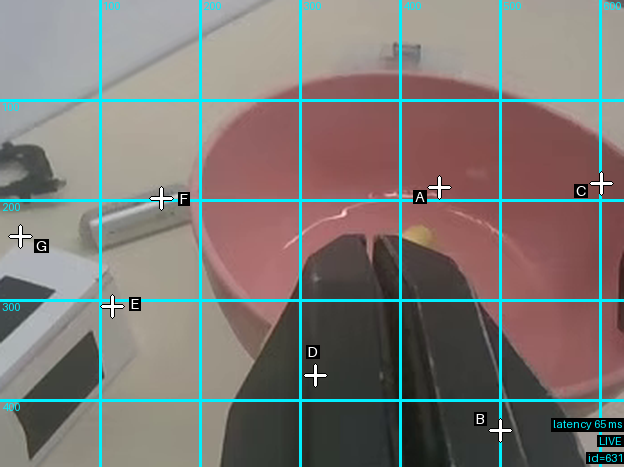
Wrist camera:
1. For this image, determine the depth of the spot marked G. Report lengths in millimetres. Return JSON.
{"estimate_mm": 468}
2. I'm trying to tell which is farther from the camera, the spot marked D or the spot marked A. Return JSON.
{"estimate": "spot marked A"}
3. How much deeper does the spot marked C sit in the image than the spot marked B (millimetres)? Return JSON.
{"estimate_mm": 162}
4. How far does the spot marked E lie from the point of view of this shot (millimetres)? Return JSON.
{"estimate_mm": 349}
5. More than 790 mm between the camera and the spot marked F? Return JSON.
{"estimate": false}
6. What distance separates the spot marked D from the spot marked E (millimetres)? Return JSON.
{"estimate_mm": 301}
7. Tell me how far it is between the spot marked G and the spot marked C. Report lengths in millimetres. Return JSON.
{"estimate_mm": 375}
